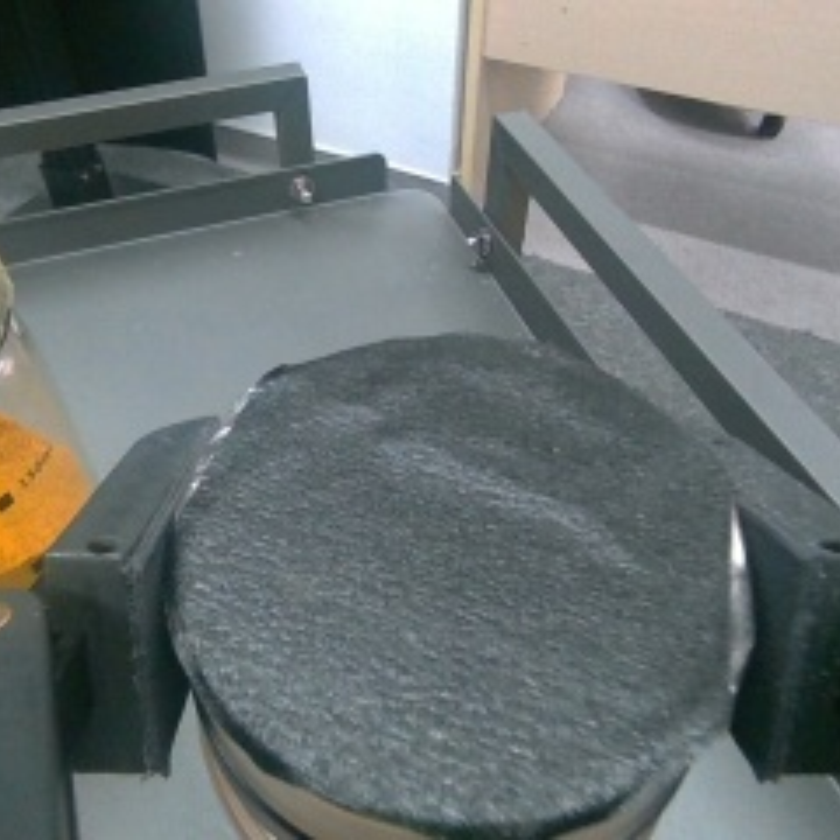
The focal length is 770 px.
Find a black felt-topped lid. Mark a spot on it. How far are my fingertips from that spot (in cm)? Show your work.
Where the fingertips would meet: pixel (423, 464), depth ~ 11.2 cm
Black felt-topped lid: pixel (453, 600), depth ~ 7.0 cm
Forward = object depth - fingertip depth = 7.0 - 11.2 = -4.2 cm
Right of the fingertips ~ -0.1 cm
Down from the fingertips ~ 1.0 cm
Straight-line distance = sqrt(forward**2 + right**2 + down**2) = sqrt((-4.2)**2 + (-0.1)**2 + 1.0**2) = 4.3 cm
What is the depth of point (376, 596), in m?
0.071
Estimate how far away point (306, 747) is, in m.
0.061
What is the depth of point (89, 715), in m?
0.074
